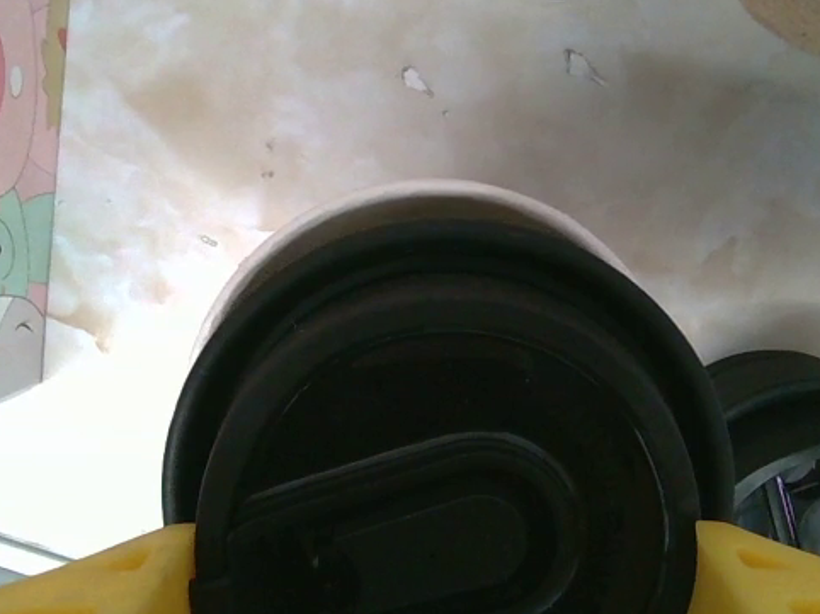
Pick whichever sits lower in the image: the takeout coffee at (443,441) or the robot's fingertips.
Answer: the robot's fingertips
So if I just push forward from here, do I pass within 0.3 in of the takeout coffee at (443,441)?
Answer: no
